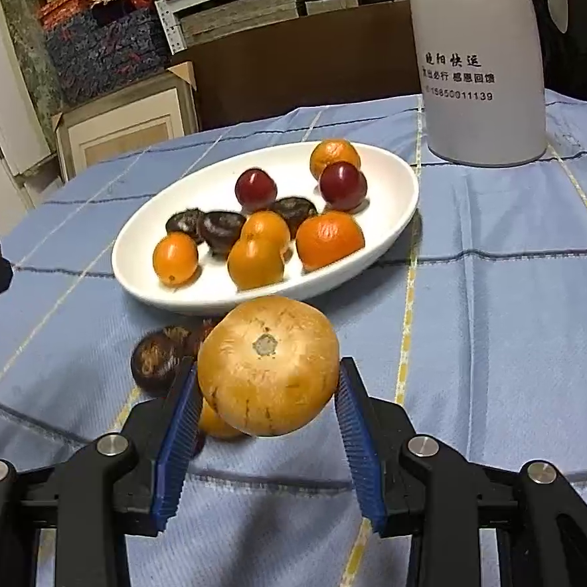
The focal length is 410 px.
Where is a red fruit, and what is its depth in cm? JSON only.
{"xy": [342, 185], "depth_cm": 31.7}
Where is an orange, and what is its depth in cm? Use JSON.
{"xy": [327, 236], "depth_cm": 25.1}
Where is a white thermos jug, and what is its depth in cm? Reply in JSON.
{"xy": [471, 6], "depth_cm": 27.8}
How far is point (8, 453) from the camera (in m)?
0.215
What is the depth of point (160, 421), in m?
0.086
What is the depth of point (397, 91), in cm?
105.7
